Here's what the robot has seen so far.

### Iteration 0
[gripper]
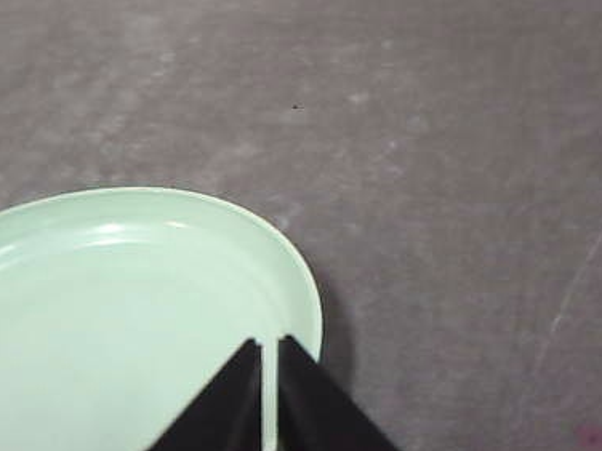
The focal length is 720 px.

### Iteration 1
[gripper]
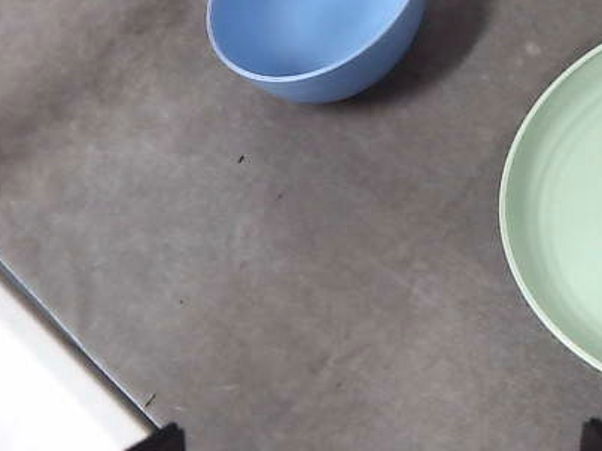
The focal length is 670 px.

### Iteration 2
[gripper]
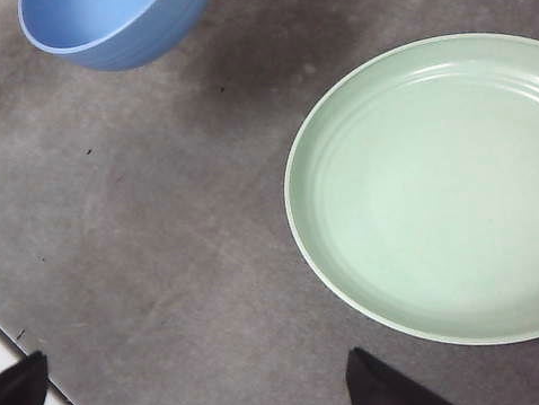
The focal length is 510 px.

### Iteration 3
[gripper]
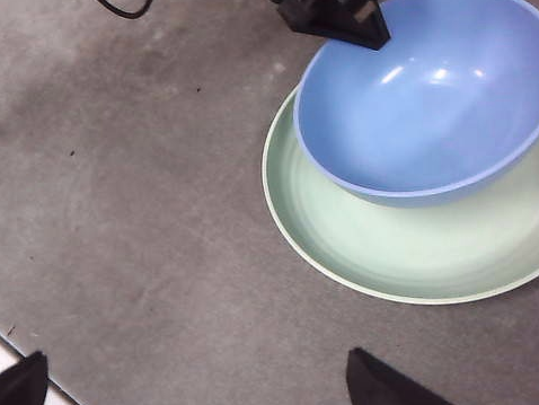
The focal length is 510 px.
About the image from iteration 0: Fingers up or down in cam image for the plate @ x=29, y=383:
down
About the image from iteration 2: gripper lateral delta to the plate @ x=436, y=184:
right: 15cm
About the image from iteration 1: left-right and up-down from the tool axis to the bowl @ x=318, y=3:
left: 4cm, up: 8cm
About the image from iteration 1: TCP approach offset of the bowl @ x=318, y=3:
38cm
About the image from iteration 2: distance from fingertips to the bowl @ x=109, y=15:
31cm
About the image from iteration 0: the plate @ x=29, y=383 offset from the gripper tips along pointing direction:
13cm
